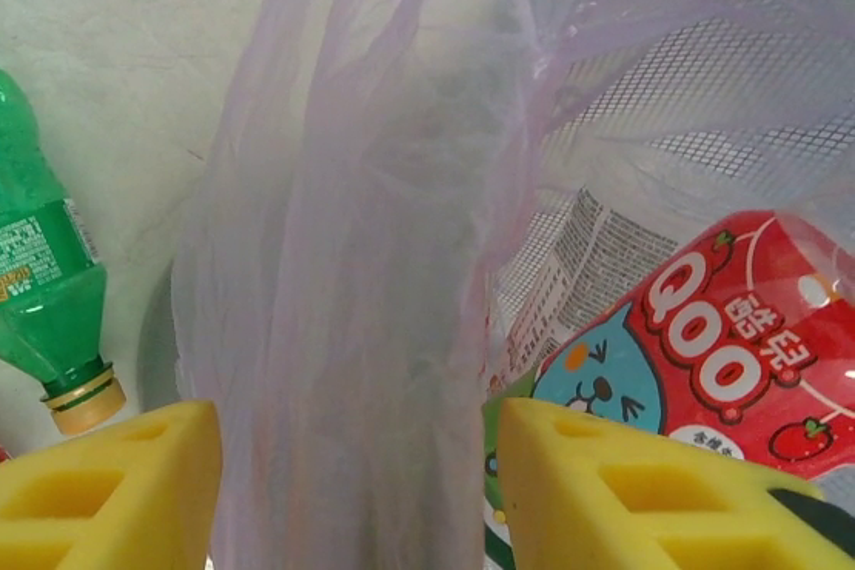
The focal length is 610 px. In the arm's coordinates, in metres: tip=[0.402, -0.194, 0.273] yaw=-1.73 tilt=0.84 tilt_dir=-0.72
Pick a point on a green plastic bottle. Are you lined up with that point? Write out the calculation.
Green plastic bottle: pixel (17, 273)
Where the gripper would land, going straight down: (113, 372)
Gap right in the picture ≈ -0.043 m
Gap up in the picture ≈ 0.040 m
Picture right, in the arm's axes = (cos(yaw), sin(yaw)) = (cos(-1.73), sin(-1.73)) = (-0.159, -0.987)
Picture up, in the arm's axes = (-sin(yaw), cos(yaw)) = (0.987, -0.159)
Move = gap right × picture right + gap up × picture up = -0.043 × (-0.159, -0.987) + 0.040 × (0.987, -0.159) = (0.046, 0.036) m
New position = tip + move = (0.402, -0.194) + (0.046, 0.036) = (0.448, -0.158) m
Distance to move = √(0.046² + 0.036²) = 0.058 m
Lined up (within 0.02 m)? 0.058 ≥ 0.02, so no
